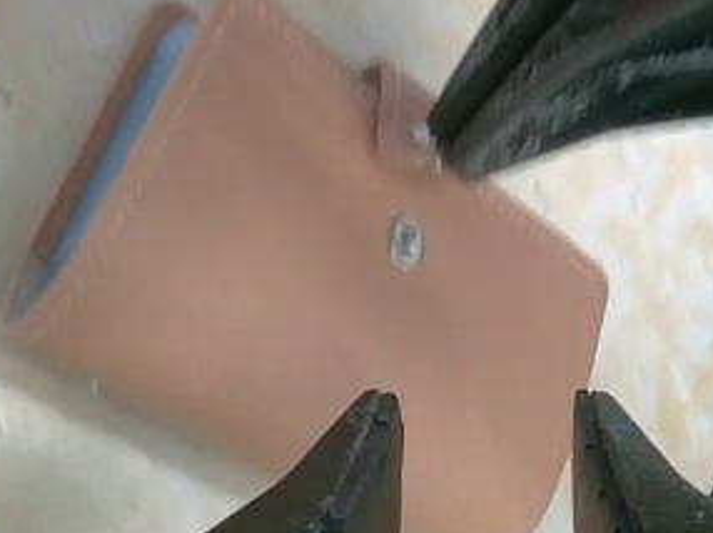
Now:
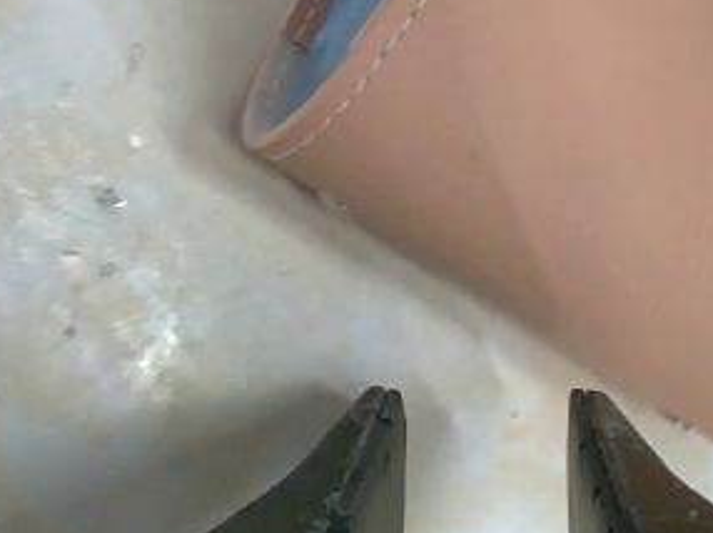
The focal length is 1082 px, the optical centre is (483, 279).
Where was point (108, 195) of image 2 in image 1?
out of view
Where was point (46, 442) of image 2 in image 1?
out of view
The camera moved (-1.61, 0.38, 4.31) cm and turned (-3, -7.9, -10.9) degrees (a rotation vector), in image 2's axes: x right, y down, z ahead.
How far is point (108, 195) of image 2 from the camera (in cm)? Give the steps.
Match in image 1: out of view, so can't triangulate
Depth: about 13.3 cm
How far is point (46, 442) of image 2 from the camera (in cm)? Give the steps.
Match in image 1: out of view, so can't triangulate
Depth: about 12.8 cm
